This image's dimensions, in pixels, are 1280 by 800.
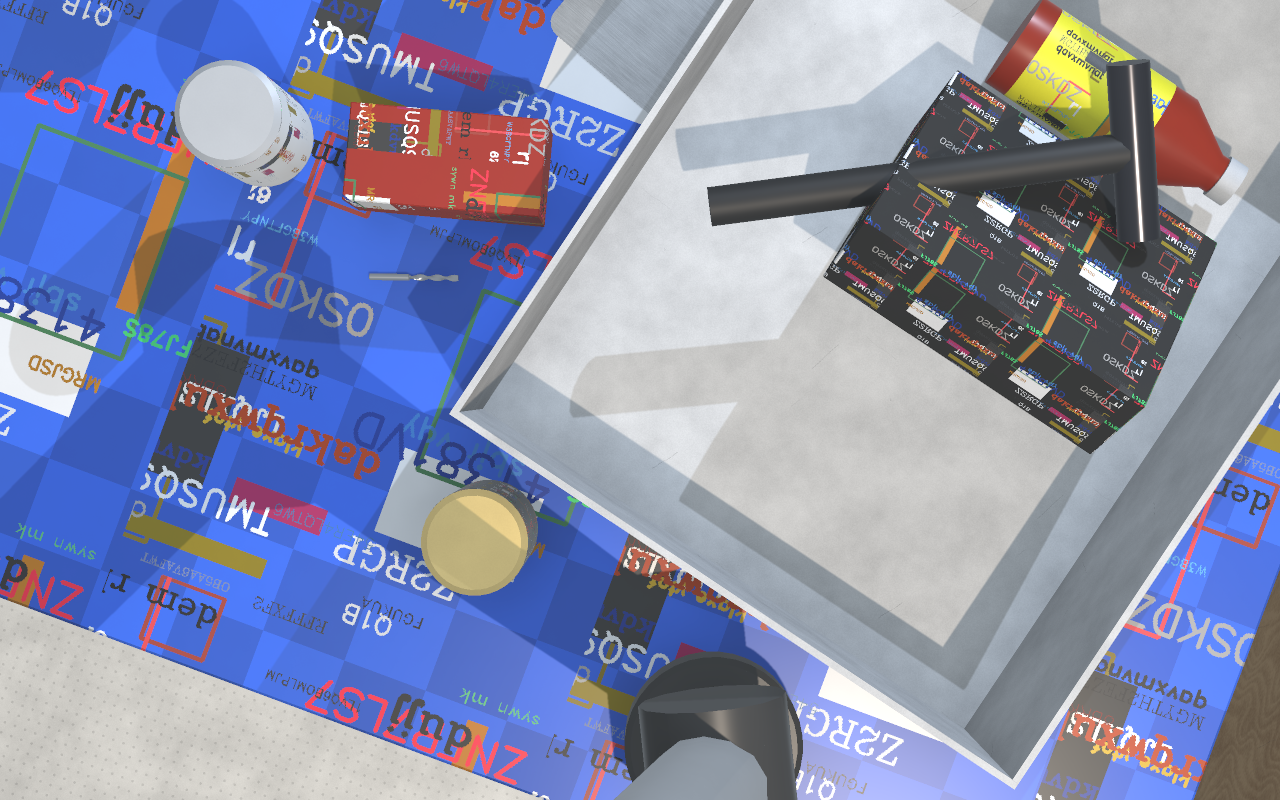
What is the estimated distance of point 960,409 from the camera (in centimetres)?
128.3

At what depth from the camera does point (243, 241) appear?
1.286 m

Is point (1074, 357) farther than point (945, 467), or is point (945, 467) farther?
point (945, 467)

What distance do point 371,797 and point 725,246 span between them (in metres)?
0.967

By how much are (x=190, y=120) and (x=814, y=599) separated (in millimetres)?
513

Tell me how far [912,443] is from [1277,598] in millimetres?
668

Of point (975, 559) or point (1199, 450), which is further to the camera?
point (975, 559)

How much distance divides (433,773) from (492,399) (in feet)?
2.767

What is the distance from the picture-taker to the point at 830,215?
1282 mm

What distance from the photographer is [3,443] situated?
1.286 meters

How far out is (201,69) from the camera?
3.823 ft

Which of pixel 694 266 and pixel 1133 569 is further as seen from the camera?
pixel 694 266

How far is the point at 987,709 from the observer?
126.1cm

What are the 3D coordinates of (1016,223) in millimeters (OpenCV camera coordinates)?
(234, -110, 1181)

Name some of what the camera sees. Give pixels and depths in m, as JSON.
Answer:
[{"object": "hammer", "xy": [989, 169], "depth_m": 1.170}]

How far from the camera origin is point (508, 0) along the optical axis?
4.215 feet

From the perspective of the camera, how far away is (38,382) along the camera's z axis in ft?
4.220

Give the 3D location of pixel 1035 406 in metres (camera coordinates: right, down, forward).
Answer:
(0.248, 0.004, 1.188)
